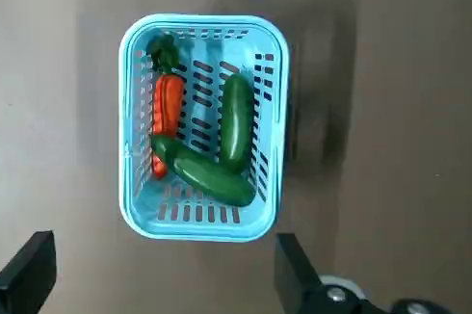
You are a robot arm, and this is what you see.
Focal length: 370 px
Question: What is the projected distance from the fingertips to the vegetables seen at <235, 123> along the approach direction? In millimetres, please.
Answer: 398

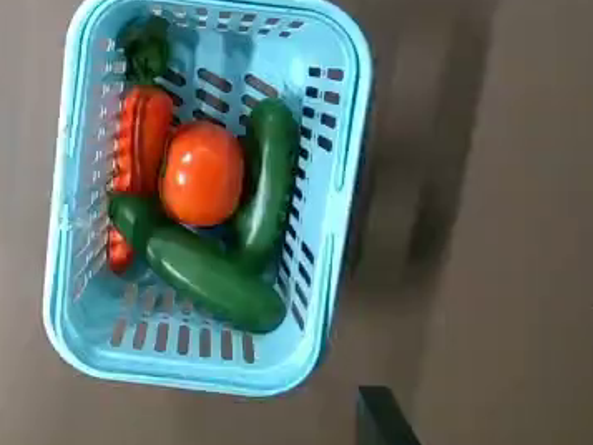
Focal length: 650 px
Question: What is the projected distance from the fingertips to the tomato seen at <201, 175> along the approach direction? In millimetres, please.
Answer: 350

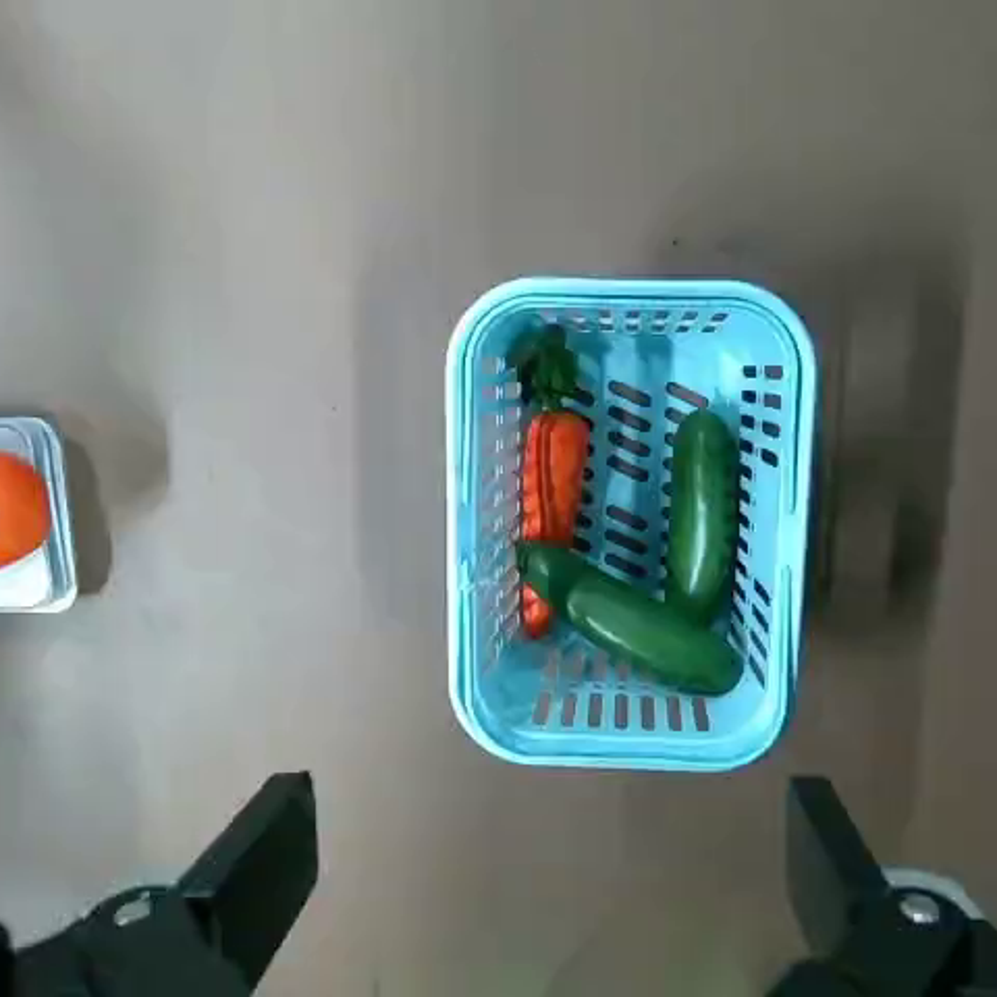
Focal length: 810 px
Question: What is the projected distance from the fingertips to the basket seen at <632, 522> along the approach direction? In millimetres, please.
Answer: 441

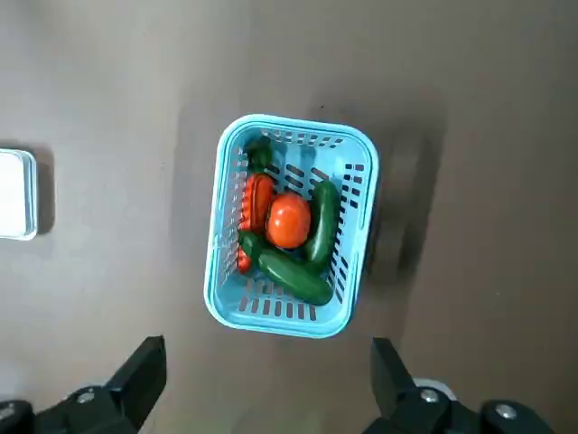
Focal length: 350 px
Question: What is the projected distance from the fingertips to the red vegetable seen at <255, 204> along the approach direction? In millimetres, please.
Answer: 395

